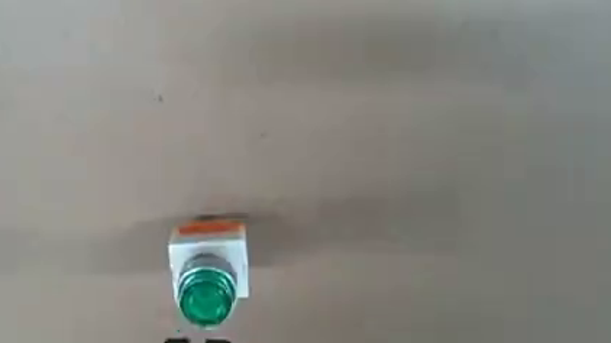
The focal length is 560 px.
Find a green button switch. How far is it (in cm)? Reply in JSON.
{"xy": [204, 287], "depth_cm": 24.3}
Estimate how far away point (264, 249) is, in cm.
31.6
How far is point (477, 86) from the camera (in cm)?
29.1
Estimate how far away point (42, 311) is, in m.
0.328
